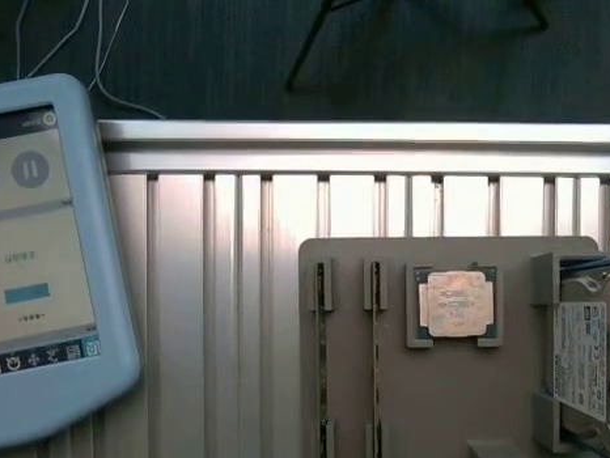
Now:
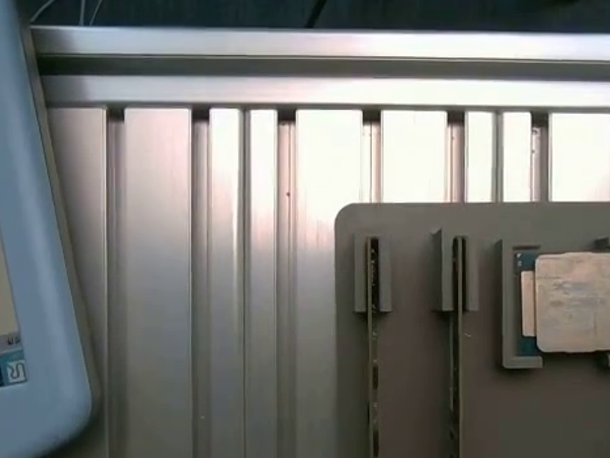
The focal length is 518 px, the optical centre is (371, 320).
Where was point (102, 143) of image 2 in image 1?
[144, 197]
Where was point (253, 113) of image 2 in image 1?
[244, 176]
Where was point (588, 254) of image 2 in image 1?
[462, 272]
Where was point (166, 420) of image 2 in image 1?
[186, 382]
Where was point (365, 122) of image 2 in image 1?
[320, 181]
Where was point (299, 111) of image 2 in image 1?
[274, 176]
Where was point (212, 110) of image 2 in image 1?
[217, 175]
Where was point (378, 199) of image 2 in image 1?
[328, 233]
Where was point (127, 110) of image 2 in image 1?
[160, 175]
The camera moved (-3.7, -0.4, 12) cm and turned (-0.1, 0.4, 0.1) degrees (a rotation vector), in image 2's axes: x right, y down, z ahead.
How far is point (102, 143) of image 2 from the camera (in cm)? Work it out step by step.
Same point in image 1: (144, 197)
Lens distortion: small
Without the rotation = (144, 197) rotated by (0.1, -0.4, -0.1) degrees = (139, 196)
Disparity in y = 196 - 143 = 53 px
Pixels from centre = 196 - 320 = -124 px
Depth = (focal length * move down - pixels from centre * move ahead) / disparity = (518 * (-0.4) - (-124) * 12) / 53 = (-207.2 - (-1488)) / 53 = 1280.8 / 53 = 24.2 cm
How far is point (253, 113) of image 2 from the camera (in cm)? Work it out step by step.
Same point in image 1: (244, 176)
Lens distortion: small
Without the rotation = (244, 176) rotated by (0.1, -0.4, -0.1) degrees = (240, 175)
Disparity in y = 175 - 113 = 62 px
Pixels from centre = 175 - 320 = -145 px
Depth = (focal length * move down - pixels from centre * move ahead) / disparity = (518 * (-0.4) - (-145) * 12) / 62 = (-207.2 - (-1740)) / 62 = 1532.8 / 62 = 24.7 cm
